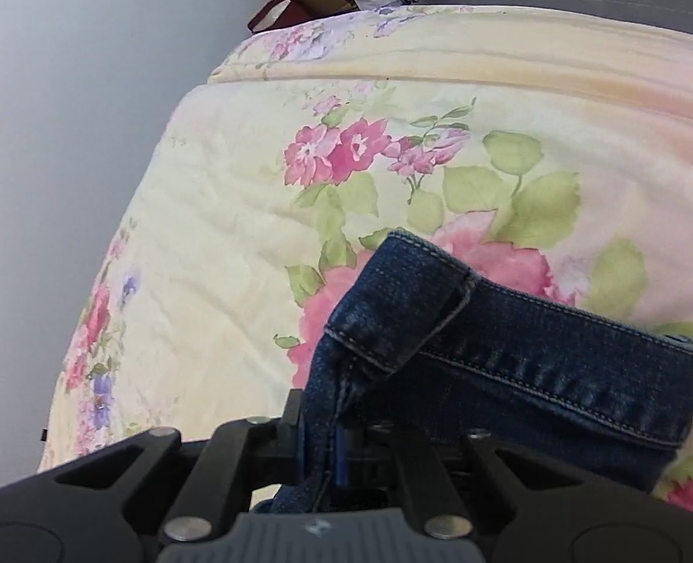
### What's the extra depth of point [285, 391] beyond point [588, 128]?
I'd say 10 centimeters.

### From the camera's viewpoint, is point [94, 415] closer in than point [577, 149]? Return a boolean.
False

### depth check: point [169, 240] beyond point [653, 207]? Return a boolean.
True

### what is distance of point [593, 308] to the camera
The depth is 21 centimeters.

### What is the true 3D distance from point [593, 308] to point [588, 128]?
approx 12 centimeters

